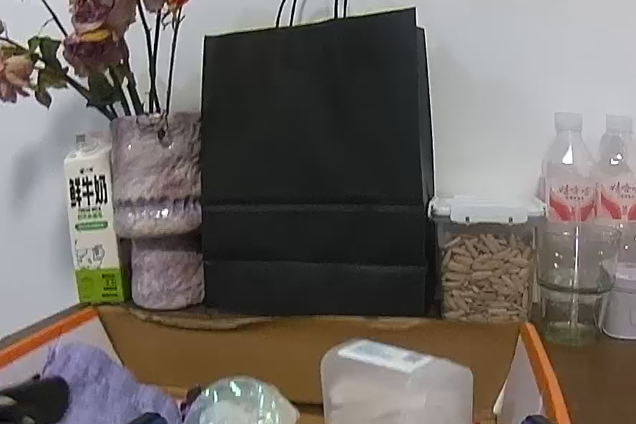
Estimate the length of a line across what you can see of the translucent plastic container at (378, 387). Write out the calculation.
Physical span ≈ 9.1 cm
Edge pixels: (321, 380), (471, 407)
Span in the image = sqrt((471 - 321)^2 + (407 - 380)^2) = 152 px
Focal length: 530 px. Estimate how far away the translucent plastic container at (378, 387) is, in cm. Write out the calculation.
Depth = focal length * physical span / span in the image = 530 * 9.1 / 152 = 31.7 cm
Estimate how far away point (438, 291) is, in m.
0.57
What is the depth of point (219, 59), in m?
0.55
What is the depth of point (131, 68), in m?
0.60
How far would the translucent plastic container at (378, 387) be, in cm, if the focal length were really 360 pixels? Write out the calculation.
Depth = focal length * physical span / span in the image = 360 * 9.1 / 152 = 21.6 cm
